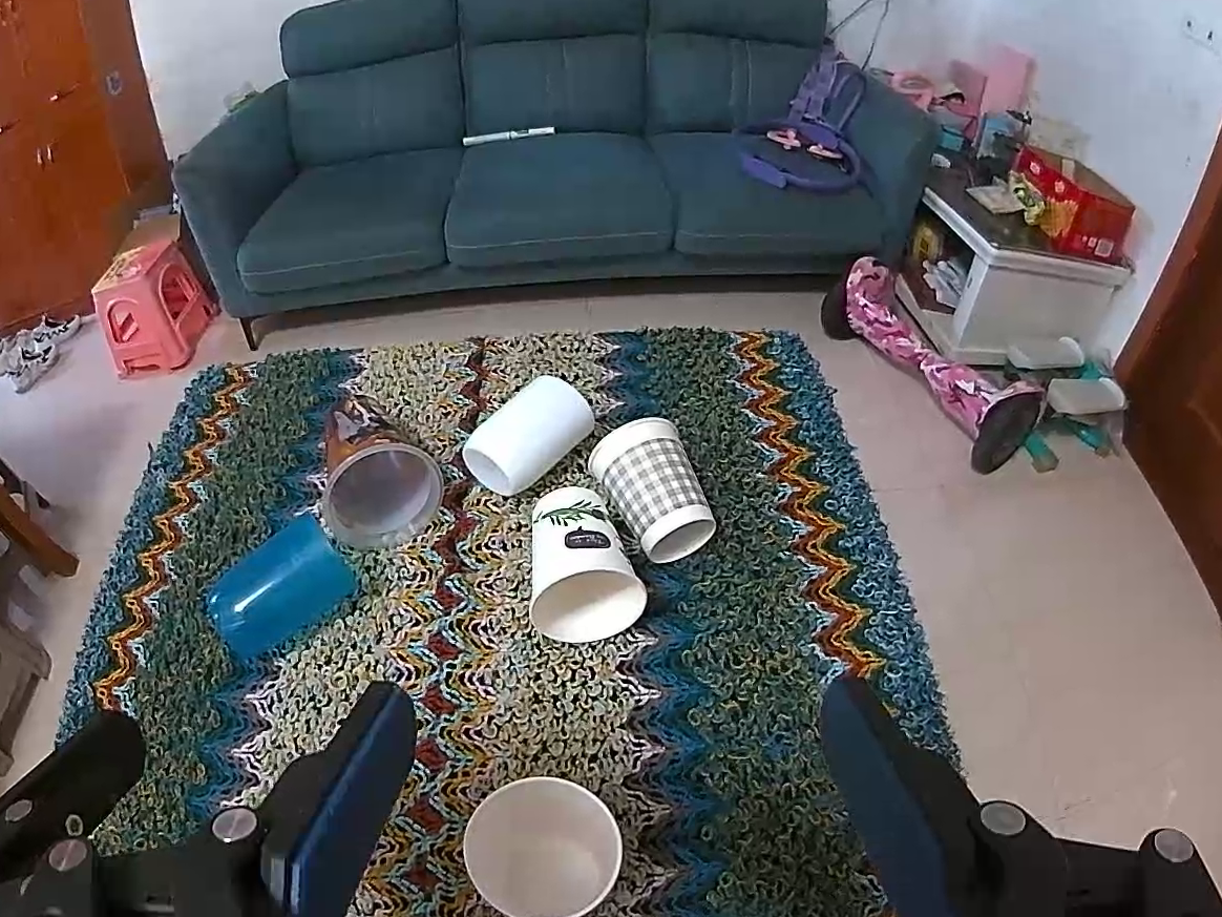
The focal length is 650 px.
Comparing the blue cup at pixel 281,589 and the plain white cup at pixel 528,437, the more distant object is the plain white cup.
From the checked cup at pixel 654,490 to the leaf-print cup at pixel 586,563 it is 8.5 centimetres.
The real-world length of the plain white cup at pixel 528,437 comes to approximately 10.3 centimetres.
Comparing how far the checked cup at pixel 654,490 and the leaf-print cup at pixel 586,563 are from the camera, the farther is the checked cup.
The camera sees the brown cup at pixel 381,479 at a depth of 46.5 centimetres.
